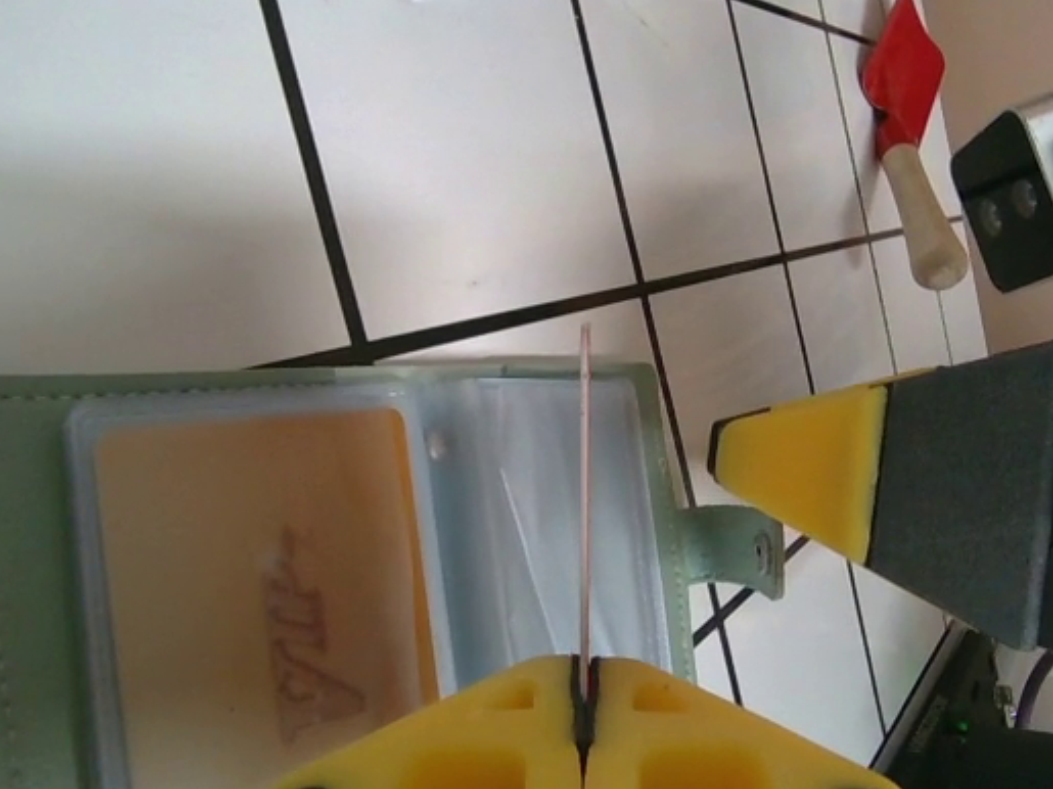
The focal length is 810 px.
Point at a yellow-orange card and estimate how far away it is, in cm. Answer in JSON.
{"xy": [260, 534], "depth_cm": 13.3}
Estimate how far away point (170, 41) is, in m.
0.13
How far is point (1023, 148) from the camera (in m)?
0.19
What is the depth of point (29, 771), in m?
0.10
